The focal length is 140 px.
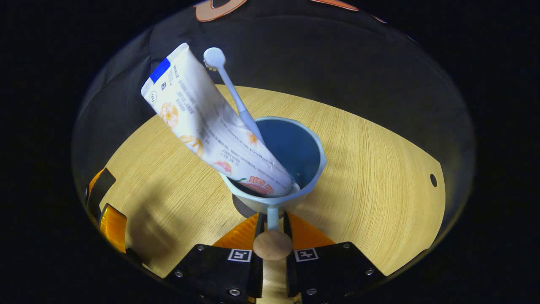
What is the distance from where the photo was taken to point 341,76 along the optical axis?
28.8 cm

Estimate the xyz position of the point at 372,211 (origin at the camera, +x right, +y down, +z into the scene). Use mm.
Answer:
(220, 138, 208)

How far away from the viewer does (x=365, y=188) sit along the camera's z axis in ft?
0.79

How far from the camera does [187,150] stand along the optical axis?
322 mm

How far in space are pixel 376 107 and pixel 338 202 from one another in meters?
0.35

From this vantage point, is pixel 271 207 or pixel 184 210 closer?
pixel 271 207

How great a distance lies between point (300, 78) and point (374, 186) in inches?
16.17

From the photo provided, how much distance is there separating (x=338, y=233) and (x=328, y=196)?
0.09 meters

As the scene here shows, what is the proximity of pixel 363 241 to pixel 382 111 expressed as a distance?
16.65 inches

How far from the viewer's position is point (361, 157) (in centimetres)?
29.1

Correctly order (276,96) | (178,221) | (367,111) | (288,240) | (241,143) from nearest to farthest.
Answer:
1. (288,240)
2. (241,143)
3. (178,221)
4. (367,111)
5. (276,96)

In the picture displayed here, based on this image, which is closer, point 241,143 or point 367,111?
point 241,143

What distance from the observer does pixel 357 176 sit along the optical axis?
0.857 ft

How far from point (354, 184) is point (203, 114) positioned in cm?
30.4

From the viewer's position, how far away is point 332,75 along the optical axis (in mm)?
301

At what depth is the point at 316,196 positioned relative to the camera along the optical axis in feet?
0.79

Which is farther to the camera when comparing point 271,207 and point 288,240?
point 271,207

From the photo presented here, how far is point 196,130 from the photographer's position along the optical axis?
63mm

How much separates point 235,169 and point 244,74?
468 millimetres

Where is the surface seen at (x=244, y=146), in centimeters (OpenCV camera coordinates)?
(-1.8, -0.7, 8.8)

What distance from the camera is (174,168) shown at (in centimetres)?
28.6

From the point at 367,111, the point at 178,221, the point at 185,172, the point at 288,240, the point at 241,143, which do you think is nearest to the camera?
the point at 288,240

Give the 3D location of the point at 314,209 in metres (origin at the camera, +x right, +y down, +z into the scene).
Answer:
(0.082, 0.114, 0.225)
